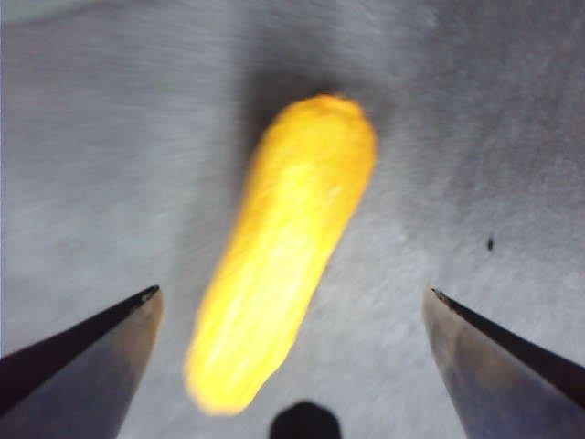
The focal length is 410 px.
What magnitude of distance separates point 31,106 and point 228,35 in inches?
3.86

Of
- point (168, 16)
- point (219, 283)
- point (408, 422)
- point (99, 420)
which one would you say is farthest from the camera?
point (408, 422)

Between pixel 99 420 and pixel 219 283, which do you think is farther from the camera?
pixel 219 283

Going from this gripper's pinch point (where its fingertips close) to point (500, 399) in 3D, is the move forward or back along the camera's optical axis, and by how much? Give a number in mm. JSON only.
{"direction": "back", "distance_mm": 28}

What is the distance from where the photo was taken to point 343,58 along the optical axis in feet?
0.56

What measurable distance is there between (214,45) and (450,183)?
0.12 m

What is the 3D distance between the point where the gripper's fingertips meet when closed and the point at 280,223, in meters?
0.04

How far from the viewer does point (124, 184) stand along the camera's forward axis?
7.58 inches

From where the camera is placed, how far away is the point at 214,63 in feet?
0.58

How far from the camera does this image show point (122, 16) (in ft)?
0.59

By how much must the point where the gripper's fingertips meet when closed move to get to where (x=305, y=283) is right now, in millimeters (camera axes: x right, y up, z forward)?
(1, 6, 27)

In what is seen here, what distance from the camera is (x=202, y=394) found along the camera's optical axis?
0.16 metres

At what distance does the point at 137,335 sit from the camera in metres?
0.11

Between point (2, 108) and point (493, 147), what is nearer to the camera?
point (493, 147)

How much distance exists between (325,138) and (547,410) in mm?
97

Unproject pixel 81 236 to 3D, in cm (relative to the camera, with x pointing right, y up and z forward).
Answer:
(-10.5, -0.9, 20.0)

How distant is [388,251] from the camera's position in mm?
185

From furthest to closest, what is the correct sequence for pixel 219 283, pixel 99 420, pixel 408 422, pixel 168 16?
pixel 408 422 → pixel 168 16 → pixel 219 283 → pixel 99 420

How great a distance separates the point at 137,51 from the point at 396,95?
11.3cm

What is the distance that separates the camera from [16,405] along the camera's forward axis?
0.07 metres

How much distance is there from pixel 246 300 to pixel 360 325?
6.8cm

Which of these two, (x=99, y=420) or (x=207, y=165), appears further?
(x=207, y=165)

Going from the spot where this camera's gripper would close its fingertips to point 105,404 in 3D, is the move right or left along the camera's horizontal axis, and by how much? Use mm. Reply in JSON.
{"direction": "left", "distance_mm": 47}

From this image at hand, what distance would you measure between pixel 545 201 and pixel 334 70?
0.340 feet

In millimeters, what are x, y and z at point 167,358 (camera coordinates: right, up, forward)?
(-66, -71, 207)

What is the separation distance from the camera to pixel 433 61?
168 millimetres

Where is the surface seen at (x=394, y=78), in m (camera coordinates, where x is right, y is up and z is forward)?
(0.039, 0.058, 0.171)
